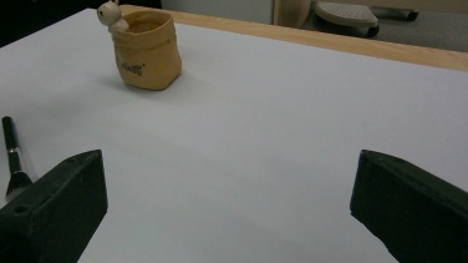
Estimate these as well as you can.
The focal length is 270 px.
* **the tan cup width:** 0.073 metres
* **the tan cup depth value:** 0.308 metres
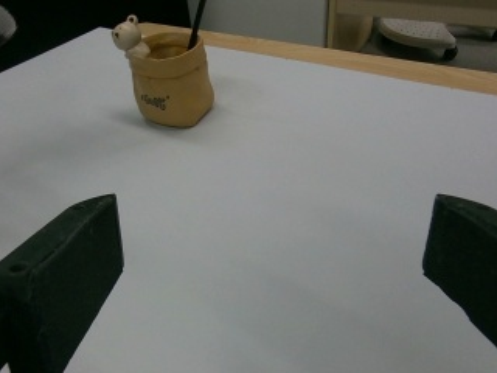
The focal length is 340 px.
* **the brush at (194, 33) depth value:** 0.333 metres
